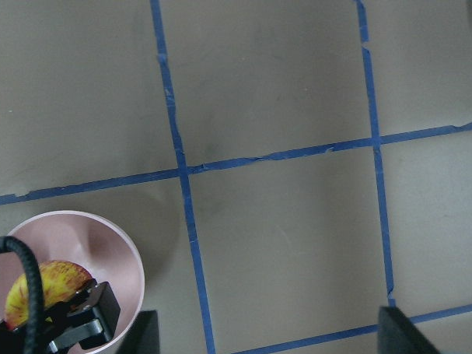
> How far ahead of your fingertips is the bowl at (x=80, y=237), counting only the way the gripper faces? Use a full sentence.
The fingertips would come level with the bowl at (x=80, y=237) after a forward move of 252 mm.
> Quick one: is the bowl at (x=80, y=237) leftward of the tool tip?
Yes.
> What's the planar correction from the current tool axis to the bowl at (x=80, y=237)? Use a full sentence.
Aligning the claw with the bowl at (x=80, y=237) in the tool frame takes 194 mm to the left and 23 mm down.
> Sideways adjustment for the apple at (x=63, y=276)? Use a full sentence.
Lining my fingers up with the apple at (x=63, y=276) takes a sideways move of 169 mm to the left.
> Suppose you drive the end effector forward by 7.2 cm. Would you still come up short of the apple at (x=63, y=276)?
Yes.
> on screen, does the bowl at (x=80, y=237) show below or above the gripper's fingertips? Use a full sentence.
In the photo, the bowl at (x=80, y=237) is above the gripper's fingertips.
